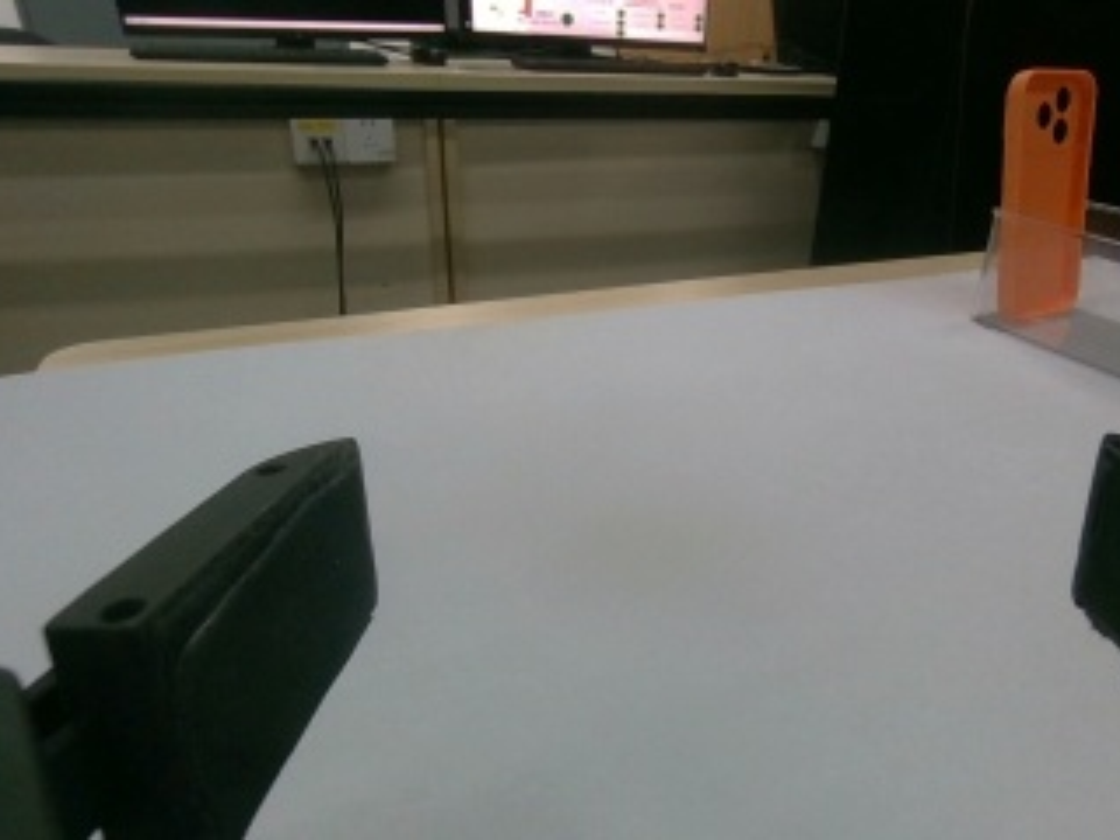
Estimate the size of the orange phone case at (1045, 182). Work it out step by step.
Physical size ≈ 15.4 cm
Endpoints: (1038, 318), (1052, 70)
Size in the image = √((1052 − 1038)² + (318 − 70)²) = 248 px
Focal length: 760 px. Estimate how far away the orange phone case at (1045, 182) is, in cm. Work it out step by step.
Distance = focal length × physical size / size in the image = 760 × 15.4 / 248 = 47.2 cm
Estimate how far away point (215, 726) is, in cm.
6.1
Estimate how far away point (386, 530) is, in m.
0.266
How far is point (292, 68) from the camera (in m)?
1.233
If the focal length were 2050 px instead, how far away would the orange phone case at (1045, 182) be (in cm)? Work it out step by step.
Distance = focal length × physical size / size in the image = 2050 × 15.4 / 248 = 127.3 cm
